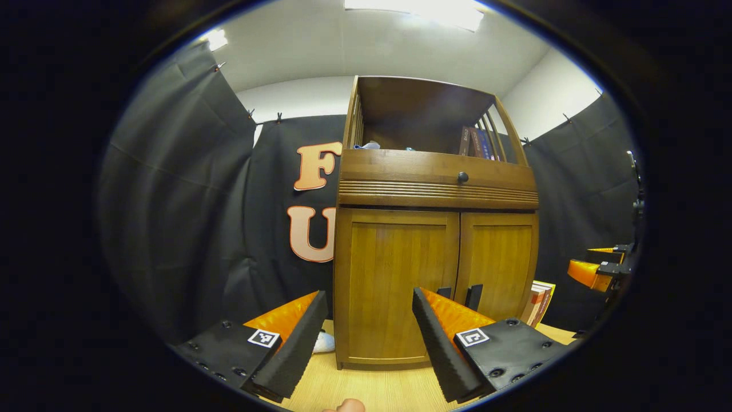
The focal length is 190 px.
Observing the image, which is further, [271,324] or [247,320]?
[247,320]

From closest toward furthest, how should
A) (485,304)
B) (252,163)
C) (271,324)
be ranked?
1. (271,324)
2. (485,304)
3. (252,163)

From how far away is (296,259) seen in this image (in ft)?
2.91

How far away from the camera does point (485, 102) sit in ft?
1.70

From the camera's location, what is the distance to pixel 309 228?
34.73 inches

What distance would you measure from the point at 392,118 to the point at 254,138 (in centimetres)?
90.4

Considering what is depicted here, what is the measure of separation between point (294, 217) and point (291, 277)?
377mm

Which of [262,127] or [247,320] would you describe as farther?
[262,127]

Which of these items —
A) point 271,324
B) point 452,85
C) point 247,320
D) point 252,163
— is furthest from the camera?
point 252,163

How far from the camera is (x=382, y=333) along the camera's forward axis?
34.2cm

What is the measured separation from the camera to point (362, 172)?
399mm

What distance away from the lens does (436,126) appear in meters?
0.78

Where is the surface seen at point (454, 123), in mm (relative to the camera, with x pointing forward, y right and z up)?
(725, 436, 476)

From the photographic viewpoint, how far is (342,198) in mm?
388

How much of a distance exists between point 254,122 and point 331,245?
41.31 inches

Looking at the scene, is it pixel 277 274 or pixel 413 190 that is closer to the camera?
pixel 413 190

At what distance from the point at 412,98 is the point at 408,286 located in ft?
2.54

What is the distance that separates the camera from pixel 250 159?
93.7cm

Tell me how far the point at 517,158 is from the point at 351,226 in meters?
0.55

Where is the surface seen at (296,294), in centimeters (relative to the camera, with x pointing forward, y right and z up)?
(87.2, -38.4, -54.1)

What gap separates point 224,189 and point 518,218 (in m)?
1.19

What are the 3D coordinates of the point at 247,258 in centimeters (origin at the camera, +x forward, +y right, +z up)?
(80.1, -62.6, -29.8)

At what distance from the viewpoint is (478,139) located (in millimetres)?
600
